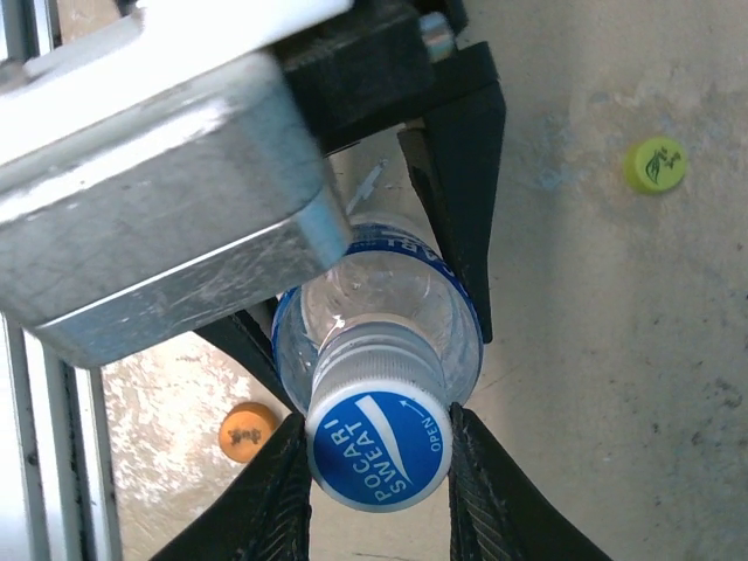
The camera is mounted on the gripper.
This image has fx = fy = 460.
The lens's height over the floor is 0.251 m.
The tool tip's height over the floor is 0.157 m.
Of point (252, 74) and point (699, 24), point (252, 74) is higher.
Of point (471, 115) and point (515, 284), point (471, 115) is higher.
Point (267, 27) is 0.203 m above the floor.
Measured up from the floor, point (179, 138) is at 0.207 m.
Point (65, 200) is 0.205 m above the floor.
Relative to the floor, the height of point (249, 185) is 0.203 m.
